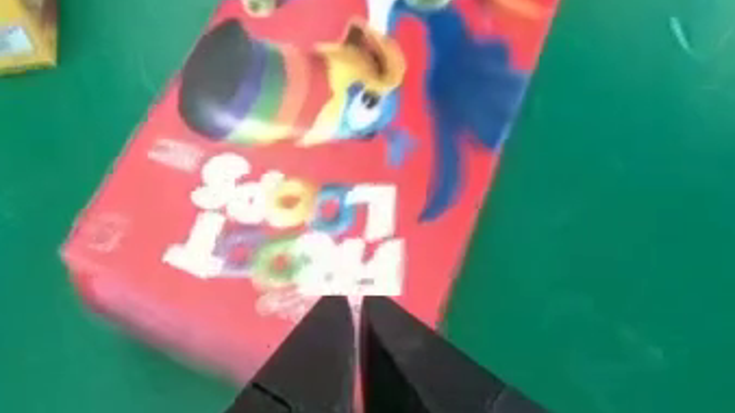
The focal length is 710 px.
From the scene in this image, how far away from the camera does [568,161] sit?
195mm

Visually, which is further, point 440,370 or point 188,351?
point 188,351

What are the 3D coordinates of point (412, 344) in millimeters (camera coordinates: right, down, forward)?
(5, 17, 87)

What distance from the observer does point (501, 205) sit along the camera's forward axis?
18.9cm

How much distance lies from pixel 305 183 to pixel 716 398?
0.347 feet

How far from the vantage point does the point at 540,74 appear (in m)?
0.209

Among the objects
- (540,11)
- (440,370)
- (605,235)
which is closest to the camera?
(440,370)

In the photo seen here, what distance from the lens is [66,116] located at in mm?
198

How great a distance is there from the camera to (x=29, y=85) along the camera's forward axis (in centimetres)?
20.3

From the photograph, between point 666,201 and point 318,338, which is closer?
point 318,338

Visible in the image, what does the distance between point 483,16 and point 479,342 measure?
2.97 inches

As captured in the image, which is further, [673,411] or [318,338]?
[673,411]

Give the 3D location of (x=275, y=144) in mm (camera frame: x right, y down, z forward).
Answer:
(-19, -13, 146)

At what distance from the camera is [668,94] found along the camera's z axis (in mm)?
207

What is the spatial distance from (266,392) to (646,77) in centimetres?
17.3

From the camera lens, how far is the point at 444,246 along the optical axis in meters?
0.139

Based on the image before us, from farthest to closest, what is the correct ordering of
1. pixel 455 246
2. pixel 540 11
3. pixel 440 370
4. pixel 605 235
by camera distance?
pixel 605 235
pixel 540 11
pixel 455 246
pixel 440 370

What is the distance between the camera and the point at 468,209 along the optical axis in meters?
0.143

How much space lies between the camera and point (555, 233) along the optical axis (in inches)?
7.30

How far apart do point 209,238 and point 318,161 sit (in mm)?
27

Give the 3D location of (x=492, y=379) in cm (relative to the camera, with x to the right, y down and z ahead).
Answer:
(1.3, 1.9, 7.9)

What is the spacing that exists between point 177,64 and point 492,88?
3.94 inches
